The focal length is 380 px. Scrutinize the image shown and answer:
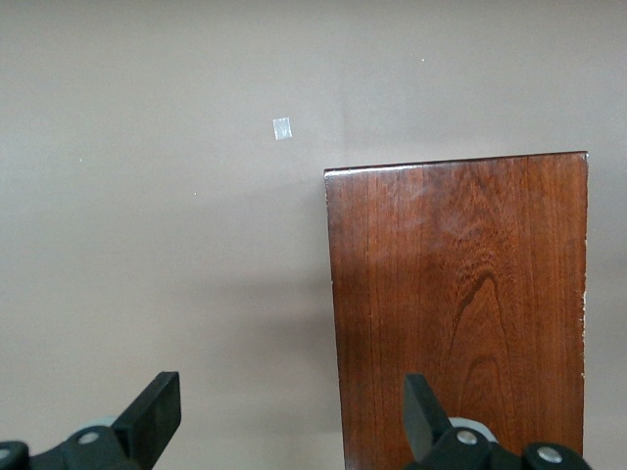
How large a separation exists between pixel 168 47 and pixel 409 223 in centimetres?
44.9

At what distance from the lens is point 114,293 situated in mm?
605

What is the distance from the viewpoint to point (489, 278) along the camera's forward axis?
0.380 metres

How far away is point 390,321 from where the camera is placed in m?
0.387

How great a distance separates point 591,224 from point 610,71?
0.224m

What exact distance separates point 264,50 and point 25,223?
45.9cm

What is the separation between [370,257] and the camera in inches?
14.91

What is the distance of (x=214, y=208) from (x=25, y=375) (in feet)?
1.399

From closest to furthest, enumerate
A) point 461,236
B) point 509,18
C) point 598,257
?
point 461,236 < point 509,18 < point 598,257

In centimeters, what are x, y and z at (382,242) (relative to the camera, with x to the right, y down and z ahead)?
(6.5, 0.3, 37.7)

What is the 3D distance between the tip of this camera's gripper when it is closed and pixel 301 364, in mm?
472

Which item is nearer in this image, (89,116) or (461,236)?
(461,236)

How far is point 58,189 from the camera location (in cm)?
58.6

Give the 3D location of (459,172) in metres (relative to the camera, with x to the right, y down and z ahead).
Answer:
(0.139, -0.064, 0.367)

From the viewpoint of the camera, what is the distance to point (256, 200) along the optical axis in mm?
583

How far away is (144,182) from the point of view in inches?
22.93

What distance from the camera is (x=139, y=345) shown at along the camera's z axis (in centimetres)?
61.6

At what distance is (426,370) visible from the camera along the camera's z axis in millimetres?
393

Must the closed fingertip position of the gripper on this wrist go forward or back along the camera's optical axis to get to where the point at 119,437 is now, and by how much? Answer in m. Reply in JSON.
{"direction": "back", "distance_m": 0.050}

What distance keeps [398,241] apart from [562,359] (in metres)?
0.214

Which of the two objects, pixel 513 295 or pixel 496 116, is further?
pixel 496 116

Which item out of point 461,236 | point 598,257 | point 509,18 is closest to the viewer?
point 461,236

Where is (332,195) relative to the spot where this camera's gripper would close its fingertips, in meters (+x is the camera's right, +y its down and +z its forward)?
(0.026, -0.105, 0.207)

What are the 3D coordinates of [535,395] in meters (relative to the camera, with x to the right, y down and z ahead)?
(0.230, 0.164, 0.396)

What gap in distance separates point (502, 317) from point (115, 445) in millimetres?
372

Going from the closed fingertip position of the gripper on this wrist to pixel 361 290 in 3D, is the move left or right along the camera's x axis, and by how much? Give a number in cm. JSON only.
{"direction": "right", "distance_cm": 5.5}

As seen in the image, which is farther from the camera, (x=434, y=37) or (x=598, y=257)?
(x=598, y=257)
